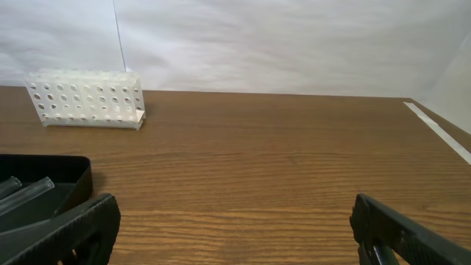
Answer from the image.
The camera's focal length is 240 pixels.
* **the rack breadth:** 101 mm
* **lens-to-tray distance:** 311 mm
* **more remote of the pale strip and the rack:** the pale strip
